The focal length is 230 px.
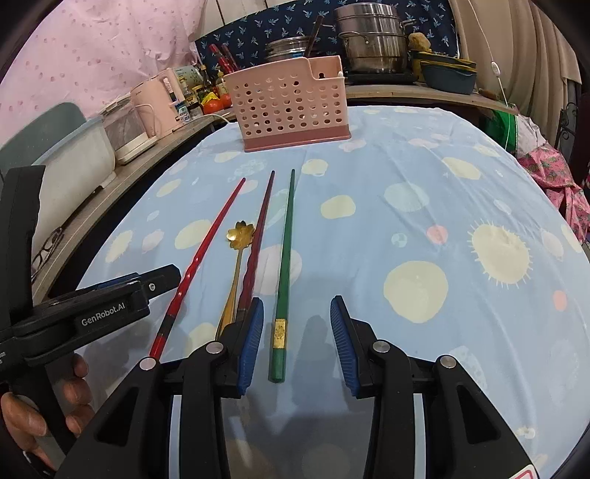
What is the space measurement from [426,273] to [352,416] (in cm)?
10.6

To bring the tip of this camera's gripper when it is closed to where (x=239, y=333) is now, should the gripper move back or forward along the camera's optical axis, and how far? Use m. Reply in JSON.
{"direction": "back", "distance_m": 0.041}

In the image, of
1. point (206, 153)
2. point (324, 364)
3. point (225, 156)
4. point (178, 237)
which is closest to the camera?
point (324, 364)

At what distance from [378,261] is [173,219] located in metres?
0.250

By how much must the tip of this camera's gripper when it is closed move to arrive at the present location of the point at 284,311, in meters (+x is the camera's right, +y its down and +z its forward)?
(-0.009, 0.005, 0.018)

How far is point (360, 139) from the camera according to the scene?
31.6cm

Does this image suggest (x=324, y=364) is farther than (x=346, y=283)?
No

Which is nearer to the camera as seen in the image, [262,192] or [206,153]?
[262,192]

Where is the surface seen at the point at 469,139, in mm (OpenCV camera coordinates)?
(305, -191, 283)

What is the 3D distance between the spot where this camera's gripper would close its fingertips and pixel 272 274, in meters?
0.050

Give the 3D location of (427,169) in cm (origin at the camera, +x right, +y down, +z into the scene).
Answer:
(15.5, -9.3, 22.8)

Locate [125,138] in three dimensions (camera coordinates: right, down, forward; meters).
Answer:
(-0.602, -0.385, 0.565)

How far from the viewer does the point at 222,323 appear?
0.149m

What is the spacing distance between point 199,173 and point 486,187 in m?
0.419

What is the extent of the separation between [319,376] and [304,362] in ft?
0.041

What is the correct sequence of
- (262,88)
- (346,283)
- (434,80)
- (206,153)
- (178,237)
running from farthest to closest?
(434,80) > (206,153) > (262,88) > (178,237) > (346,283)

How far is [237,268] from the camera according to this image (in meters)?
0.185

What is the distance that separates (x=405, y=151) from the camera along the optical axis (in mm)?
267

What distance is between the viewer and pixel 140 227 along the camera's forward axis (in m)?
0.280

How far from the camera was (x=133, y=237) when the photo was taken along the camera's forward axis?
265 mm

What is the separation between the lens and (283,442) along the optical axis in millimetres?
88

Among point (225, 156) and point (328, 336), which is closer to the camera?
point (328, 336)

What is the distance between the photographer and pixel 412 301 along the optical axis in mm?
132

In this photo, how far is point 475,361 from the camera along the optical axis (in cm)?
9.2

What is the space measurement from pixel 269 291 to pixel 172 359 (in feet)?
0.300

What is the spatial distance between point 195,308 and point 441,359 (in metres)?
0.167

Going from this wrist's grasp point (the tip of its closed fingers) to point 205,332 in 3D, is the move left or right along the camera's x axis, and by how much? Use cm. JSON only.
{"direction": "left", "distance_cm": 6.6}
